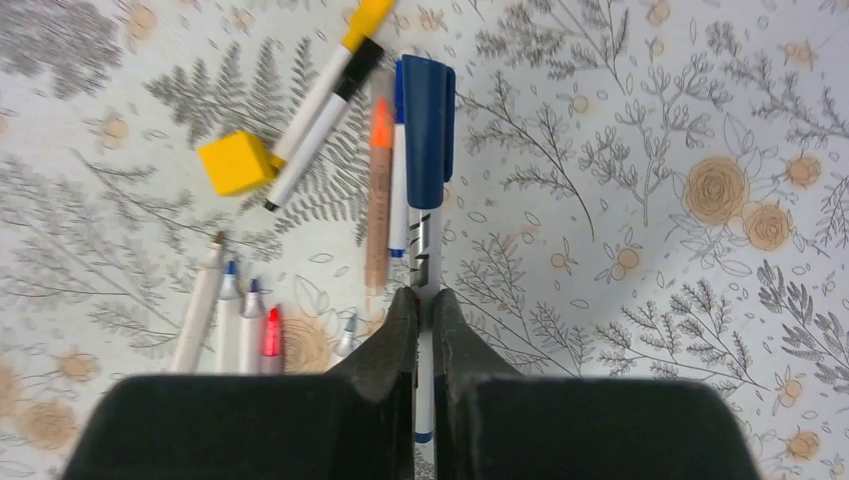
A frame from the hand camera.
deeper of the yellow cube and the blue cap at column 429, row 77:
The yellow cube
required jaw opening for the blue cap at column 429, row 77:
1.4 cm
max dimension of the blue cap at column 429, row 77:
4.0 cm
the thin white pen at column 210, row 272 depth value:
23.1 cm
